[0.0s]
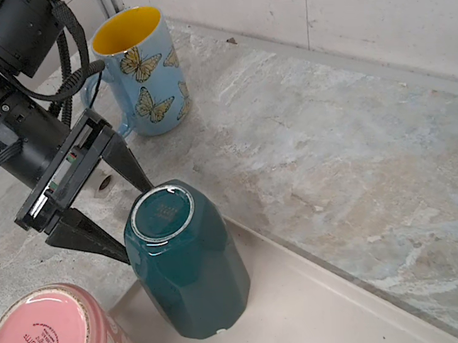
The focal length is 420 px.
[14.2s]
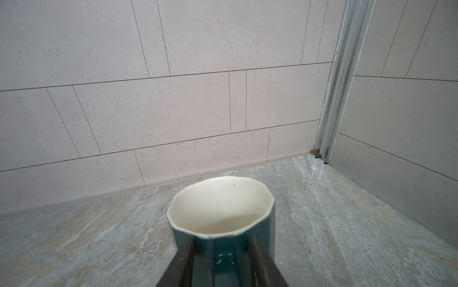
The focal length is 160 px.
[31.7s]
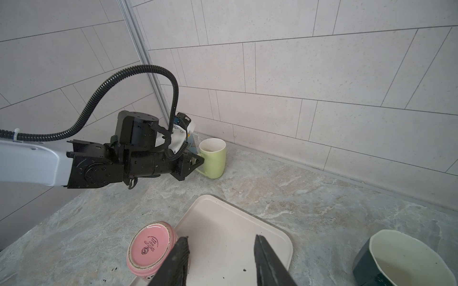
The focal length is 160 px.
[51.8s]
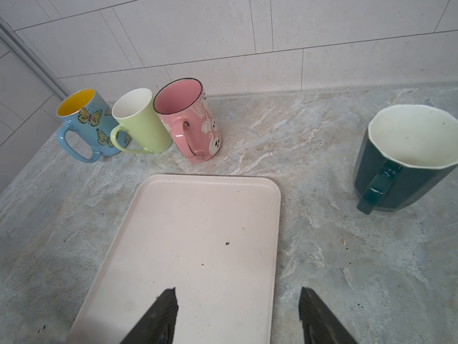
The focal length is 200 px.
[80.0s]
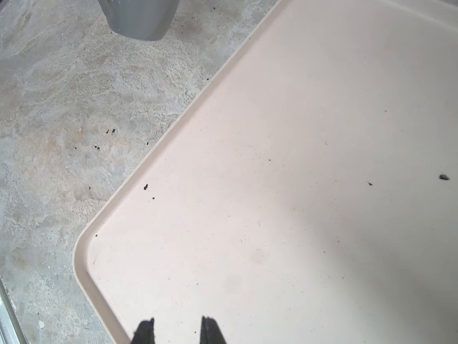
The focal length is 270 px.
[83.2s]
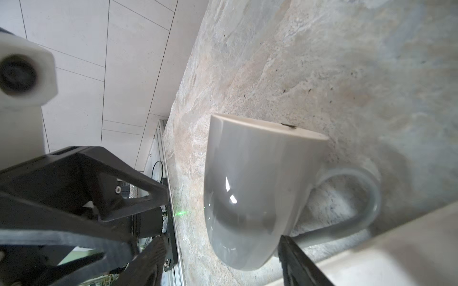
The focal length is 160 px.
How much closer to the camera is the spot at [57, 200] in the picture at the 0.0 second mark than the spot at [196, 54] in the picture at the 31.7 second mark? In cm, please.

24.5 cm

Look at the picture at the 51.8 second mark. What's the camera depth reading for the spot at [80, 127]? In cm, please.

about 42.2 cm

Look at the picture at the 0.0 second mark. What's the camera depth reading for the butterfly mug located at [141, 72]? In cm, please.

about 46.2 cm

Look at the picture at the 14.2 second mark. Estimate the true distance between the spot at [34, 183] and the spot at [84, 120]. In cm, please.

about 16.2 cm

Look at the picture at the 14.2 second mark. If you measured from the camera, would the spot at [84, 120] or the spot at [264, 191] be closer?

the spot at [264, 191]

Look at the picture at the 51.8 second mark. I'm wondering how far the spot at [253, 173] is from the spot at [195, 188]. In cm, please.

about 11.0 cm

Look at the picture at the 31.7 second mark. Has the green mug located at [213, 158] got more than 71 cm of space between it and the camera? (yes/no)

no

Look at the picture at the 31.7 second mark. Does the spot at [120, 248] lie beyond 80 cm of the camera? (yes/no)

no

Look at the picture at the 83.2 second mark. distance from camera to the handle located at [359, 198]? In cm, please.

about 10.5 cm

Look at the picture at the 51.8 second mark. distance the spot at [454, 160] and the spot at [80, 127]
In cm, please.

about 56.6 cm

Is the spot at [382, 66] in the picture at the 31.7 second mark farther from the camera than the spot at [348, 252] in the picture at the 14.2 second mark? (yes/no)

yes

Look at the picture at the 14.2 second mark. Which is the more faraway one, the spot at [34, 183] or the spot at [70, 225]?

the spot at [34, 183]

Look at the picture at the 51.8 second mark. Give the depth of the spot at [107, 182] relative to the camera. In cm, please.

about 44.8 cm

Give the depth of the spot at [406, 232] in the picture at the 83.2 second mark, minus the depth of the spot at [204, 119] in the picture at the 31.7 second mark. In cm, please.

-63.8 cm

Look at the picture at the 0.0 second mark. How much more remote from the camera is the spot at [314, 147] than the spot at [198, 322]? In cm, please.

about 12.8 cm

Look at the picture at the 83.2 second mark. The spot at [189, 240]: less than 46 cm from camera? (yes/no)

yes

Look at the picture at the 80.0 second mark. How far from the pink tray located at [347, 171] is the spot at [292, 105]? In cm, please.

about 7.2 cm

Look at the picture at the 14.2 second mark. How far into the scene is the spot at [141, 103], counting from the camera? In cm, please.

about 30.6 cm

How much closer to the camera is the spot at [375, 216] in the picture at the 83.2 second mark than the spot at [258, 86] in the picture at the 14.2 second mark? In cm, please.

24.8 cm

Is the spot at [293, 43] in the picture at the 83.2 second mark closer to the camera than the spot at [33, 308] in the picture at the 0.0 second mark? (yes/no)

yes

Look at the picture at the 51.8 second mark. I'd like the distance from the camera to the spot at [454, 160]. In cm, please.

about 17.7 cm

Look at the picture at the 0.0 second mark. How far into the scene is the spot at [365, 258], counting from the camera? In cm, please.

about 36.8 cm

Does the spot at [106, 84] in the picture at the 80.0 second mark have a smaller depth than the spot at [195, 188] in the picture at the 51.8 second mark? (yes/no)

yes

